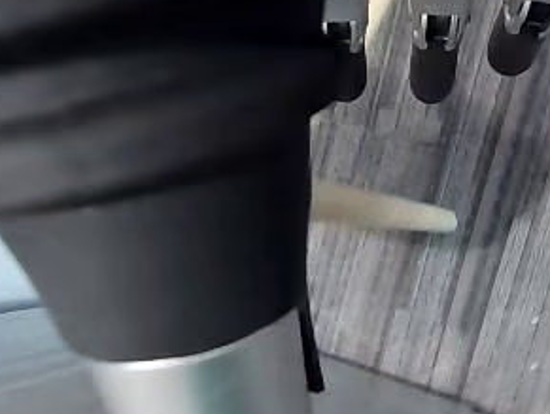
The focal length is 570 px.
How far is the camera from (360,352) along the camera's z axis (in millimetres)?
653

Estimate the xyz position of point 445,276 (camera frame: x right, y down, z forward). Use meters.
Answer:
(0.187, 0.077, 0.611)

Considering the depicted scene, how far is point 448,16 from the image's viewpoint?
0.162 m

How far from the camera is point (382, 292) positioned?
2.103 ft

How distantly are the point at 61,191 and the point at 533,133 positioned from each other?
58.4 cm

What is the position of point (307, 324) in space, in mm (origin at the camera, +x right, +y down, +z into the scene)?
(4, 15, 73)

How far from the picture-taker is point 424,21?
0.550ft

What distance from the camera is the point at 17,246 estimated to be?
0.200 ft

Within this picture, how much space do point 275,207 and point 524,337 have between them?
59.8cm

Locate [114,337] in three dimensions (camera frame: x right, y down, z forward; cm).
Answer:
(-1.6, 1.4, 6.1)

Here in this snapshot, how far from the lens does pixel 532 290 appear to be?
1.876 feet

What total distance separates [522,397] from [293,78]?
625 mm

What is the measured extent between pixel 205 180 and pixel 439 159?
1.896ft

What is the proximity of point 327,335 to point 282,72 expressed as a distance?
2.084 ft

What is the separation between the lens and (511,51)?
17.5 cm

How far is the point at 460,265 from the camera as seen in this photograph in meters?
0.602

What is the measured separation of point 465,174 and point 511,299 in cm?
14.2

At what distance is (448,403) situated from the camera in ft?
1.867
